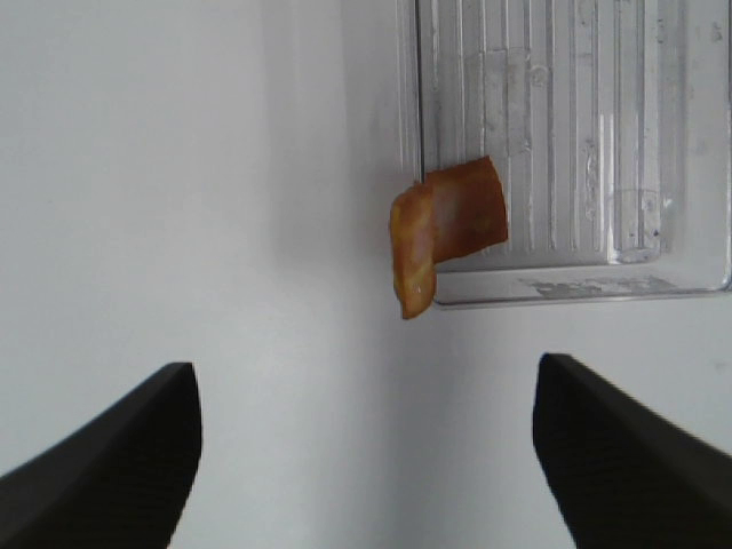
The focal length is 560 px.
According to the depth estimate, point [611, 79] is 10.8in from the camera.
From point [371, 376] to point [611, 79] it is 7.3in.
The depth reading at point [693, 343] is 11.4in.
